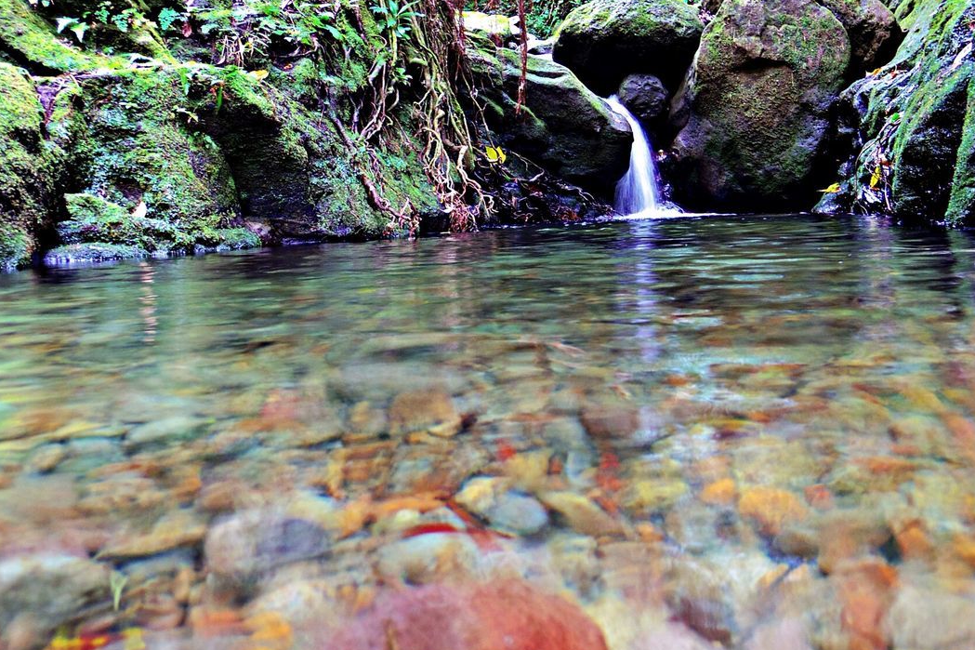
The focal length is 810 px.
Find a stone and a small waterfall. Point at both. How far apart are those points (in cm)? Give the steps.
Stone: at (759, 100), depth ≈ 341.2 cm
Small waterfall: at (638, 173), depth ≈ 363.4 cm
Gap in the image plane ≈ 56.3 cm
Depth gap = 363.4 - 341.2 = 22.2 cm
Distance = sqrt(gap in the image plane^2 + depth gap^2) = sqrt(56.3^2 + 22.2^2) = 60.5 cm
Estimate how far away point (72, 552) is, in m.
0.72
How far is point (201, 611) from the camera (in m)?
0.70
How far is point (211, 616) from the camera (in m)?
0.70
